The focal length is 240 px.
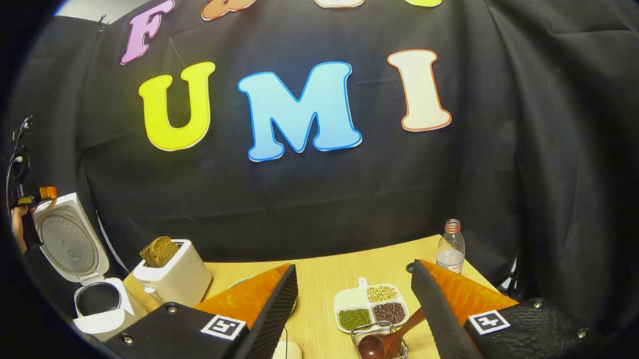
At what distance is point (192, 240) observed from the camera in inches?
28.96

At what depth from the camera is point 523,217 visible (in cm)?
57.7

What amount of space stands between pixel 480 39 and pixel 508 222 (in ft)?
2.44

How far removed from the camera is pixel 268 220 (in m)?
0.71

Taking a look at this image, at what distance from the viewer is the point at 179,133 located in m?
0.65

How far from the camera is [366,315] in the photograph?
1.312ft

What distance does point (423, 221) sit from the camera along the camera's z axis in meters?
0.70

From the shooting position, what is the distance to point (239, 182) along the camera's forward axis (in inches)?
27.04

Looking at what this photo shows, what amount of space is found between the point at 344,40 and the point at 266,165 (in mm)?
487

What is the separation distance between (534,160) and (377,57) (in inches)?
24.05

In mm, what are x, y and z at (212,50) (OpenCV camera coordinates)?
(-364, -458, 594)

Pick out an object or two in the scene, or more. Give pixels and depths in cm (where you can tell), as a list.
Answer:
- white toaster [172,276]: 43.9 cm
- white rice cooker [92,300]
- wooden table [334,265]: 61.1 cm
- small bottle [450,249]: 37.6 cm

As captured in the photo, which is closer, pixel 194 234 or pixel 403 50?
pixel 403 50

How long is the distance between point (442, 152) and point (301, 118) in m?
0.44

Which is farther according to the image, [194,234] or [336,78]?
[194,234]

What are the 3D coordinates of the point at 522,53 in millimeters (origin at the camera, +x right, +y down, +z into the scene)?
(672, -484, 453)

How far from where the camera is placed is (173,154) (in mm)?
667
